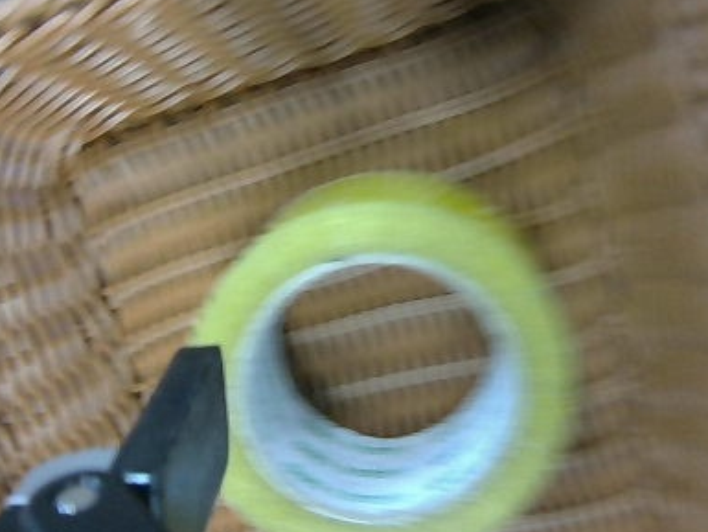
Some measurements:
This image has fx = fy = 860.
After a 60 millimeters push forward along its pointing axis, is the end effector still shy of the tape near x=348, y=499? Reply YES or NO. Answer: YES
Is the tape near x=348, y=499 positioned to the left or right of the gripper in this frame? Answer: left
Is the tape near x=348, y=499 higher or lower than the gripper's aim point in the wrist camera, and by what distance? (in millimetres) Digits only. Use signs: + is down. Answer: 84
